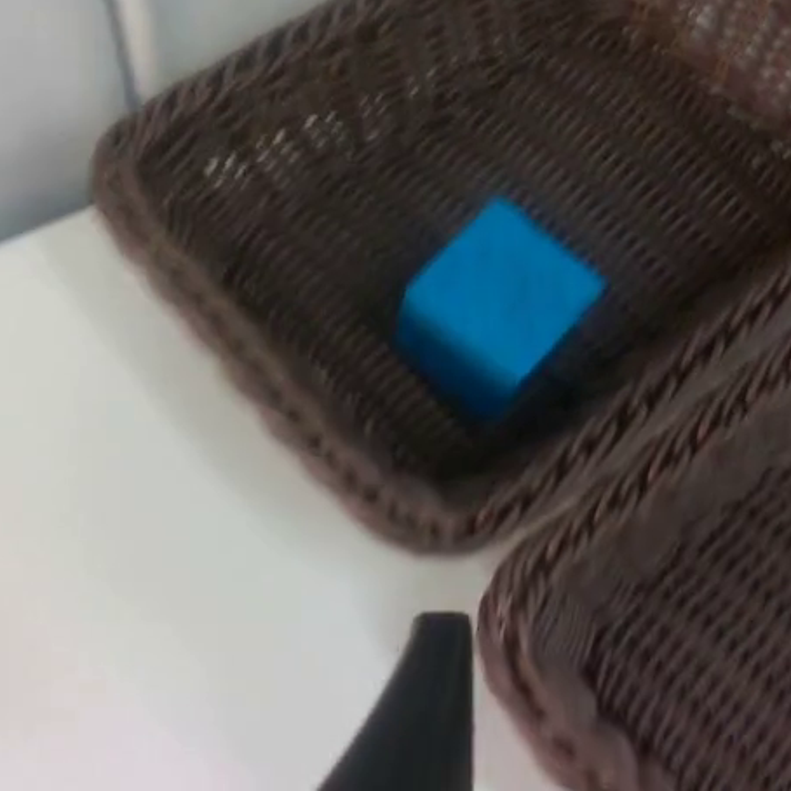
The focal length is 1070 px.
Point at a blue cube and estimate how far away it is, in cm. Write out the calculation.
Pixel: (504, 293)
Edge pixels: (430, 381), (549, 235)
Apparent size = sqrt((549 - 430)**2 + (381 - 235)**2) = 188 px
Real size ~ 6.7 cm
Distance = focal length * real size / apparent size = 1070 * 6.7 / 188 = 38.1 cm
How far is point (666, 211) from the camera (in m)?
0.440
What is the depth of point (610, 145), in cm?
45.0
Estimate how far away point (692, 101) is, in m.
0.465
